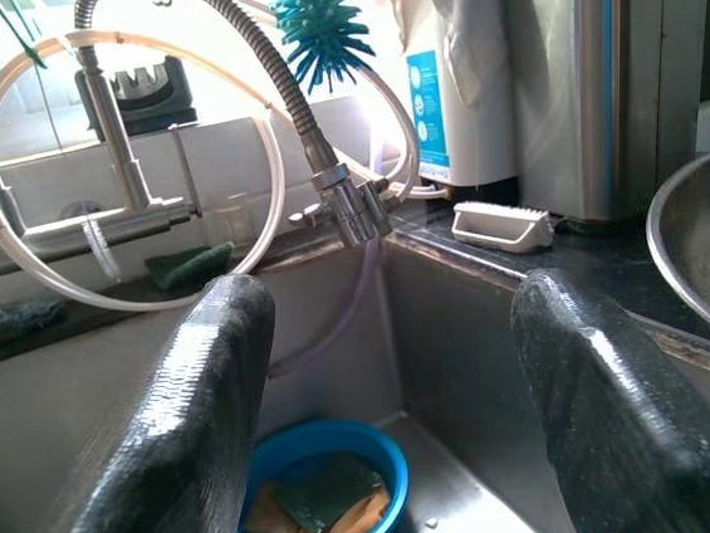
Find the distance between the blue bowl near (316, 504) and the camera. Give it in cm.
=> 43.0 centimetres
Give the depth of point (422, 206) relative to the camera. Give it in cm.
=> 47.7 centimetres
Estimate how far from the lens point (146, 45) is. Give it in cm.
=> 37.4 centimetres
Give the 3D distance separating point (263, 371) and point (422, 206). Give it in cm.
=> 40.0 centimetres
